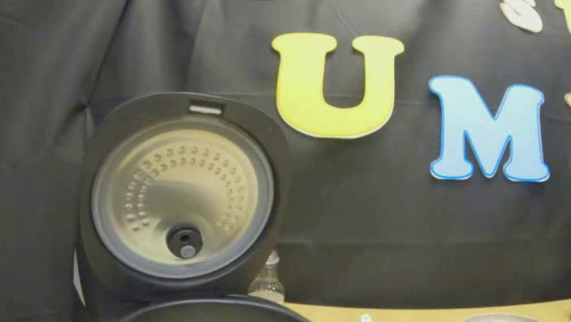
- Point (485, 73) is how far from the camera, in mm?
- around 858 millimeters
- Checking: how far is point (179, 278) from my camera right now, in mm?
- around 396 millimeters
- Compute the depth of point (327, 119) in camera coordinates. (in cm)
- around 89.2 centimeters
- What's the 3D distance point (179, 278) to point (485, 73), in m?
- around 1.004 meters
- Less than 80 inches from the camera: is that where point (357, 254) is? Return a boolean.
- true
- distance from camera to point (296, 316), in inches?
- around 14.0 inches
